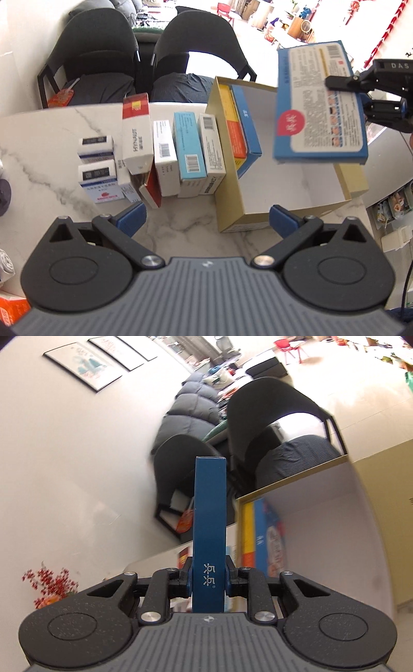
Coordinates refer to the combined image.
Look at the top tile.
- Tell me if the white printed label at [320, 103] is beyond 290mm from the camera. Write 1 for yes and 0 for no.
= 0
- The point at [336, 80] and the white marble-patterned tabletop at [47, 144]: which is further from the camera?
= white marble-patterned tabletop at [47, 144]
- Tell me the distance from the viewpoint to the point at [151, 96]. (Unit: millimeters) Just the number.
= 856
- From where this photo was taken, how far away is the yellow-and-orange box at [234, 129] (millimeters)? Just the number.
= 320
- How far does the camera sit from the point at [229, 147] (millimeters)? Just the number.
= 288
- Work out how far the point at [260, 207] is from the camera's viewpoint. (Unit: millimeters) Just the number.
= 362
